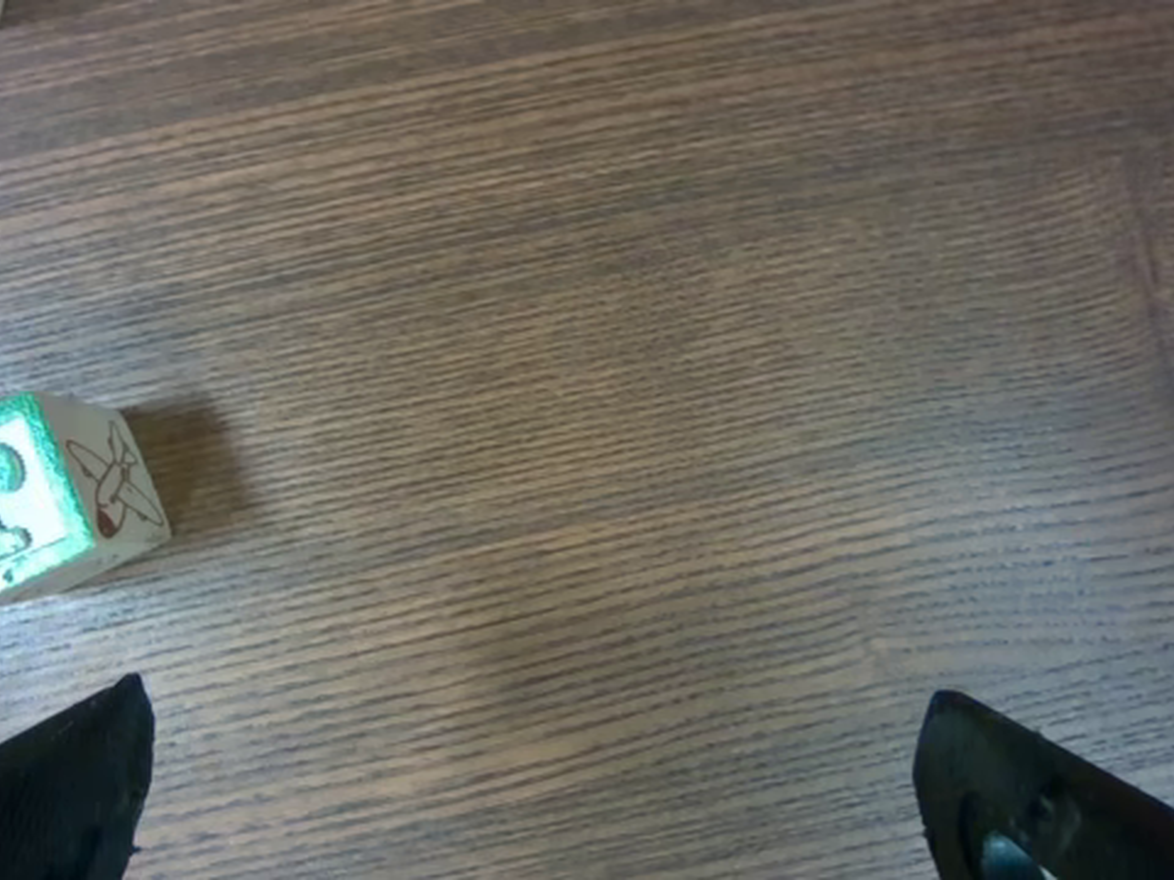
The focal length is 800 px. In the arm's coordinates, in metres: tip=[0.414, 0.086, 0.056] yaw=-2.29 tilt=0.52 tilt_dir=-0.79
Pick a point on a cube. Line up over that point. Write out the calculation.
Cube: at (23, 502)
Spot straight below the gripper: (521, 638)
Gap right in the picture ≈ -0.085 m
Gap up in the picture ≈ 0.027 m
Picture right, in the arm's axes = (cos(yaw), sin(yaw)) = (cos(-2.29), sin(-2.29)) = (-0.659, -0.752)
Picture up, in the arm's axes = (-sin(yaw), cos(yaw)) = (0.752, -0.659)
Move = gap right × picture right + gap up × picture up = -0.085 × (-0.659, -0.752) + 0.027 × (0.752, -0.659) = (0.076, 0.046) m
New position = tip + move = (0.414, 0.086) + (0.076, 0.046) = (0.490, 0.132) m
Length of the move = √(0.076² + 0.046²) = 0.089 m
Lined up before the move (within 0.02 m)? 0.089 ≥ 0.02, so no
